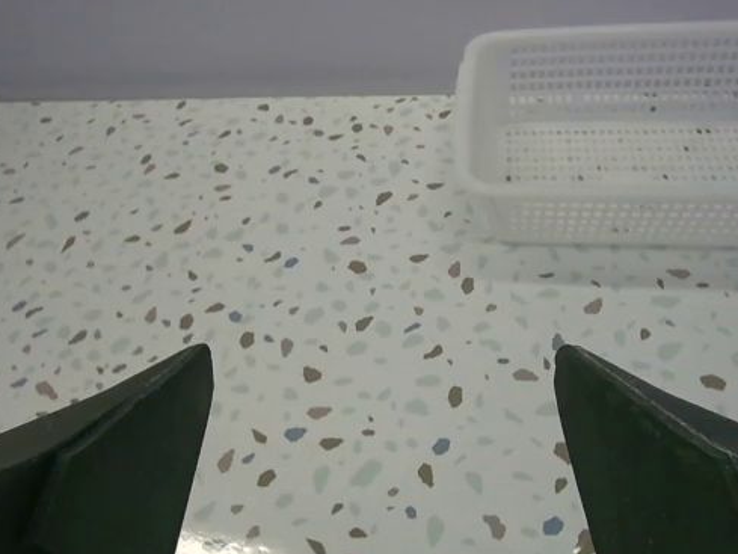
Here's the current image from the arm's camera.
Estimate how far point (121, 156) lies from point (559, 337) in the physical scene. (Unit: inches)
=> Straight line: 23.7 inches.
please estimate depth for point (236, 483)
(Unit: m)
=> Depth: 0.471 metres.
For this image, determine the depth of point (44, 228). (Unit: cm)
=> I'd estimate 71.3 centimetres.
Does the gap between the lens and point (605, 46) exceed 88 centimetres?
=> nope
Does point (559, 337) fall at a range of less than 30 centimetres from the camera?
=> nope
